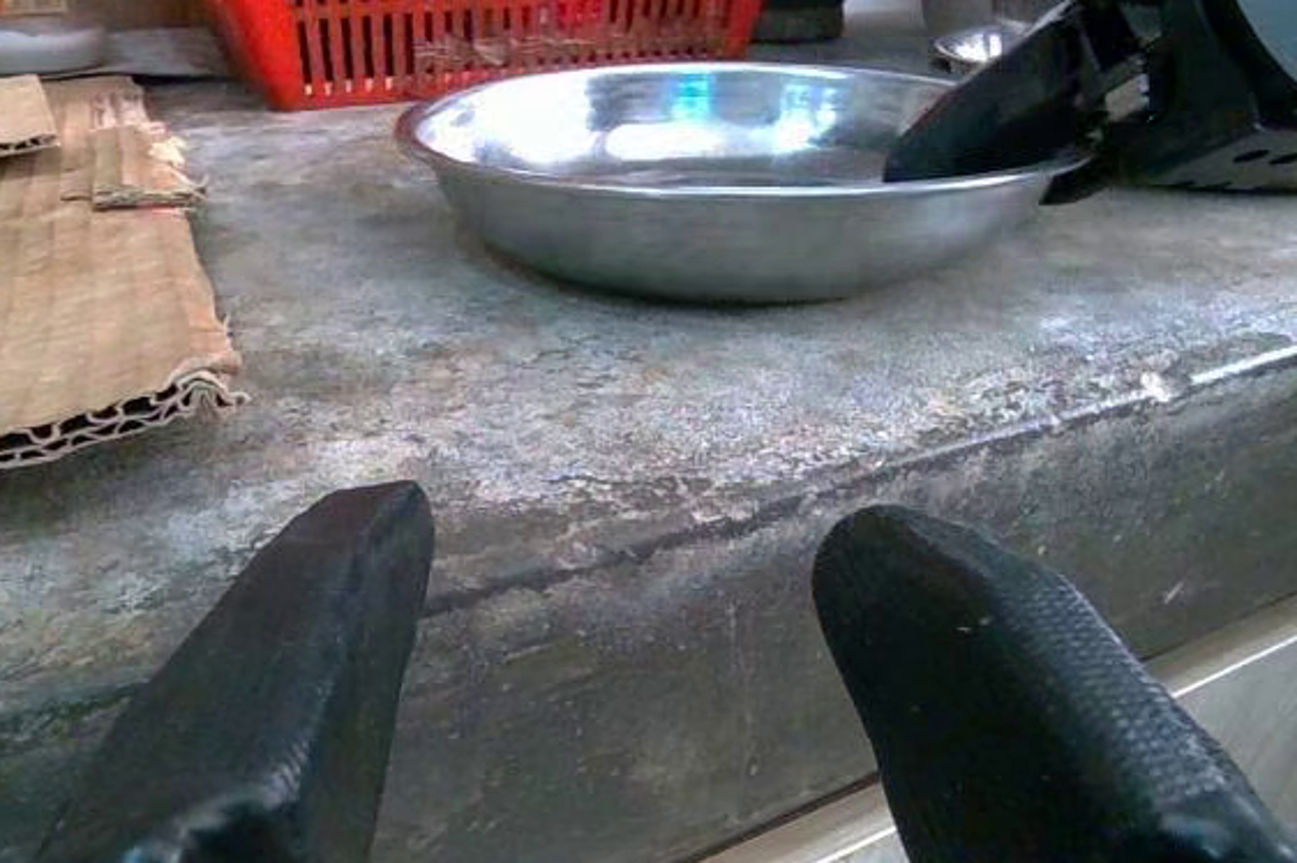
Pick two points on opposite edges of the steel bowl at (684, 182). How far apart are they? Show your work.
Real size ≈ 12.9 cm
Endpoints: (439, 182), (1051, 182)
Size in pixels = 1051 - 439 = 612 px
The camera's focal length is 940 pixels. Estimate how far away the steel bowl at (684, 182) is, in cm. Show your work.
Depth = focal length × real size / size in pixels = 940 × 12.9 / 612 = 19.8 cm
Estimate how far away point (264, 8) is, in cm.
38.2
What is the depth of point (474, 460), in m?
0.15
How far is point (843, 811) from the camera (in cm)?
18.8
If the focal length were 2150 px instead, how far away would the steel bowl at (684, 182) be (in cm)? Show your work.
Depth = focal length × real size / size in pixels = 2150 × 12.9 / 612 = 45.3 cm
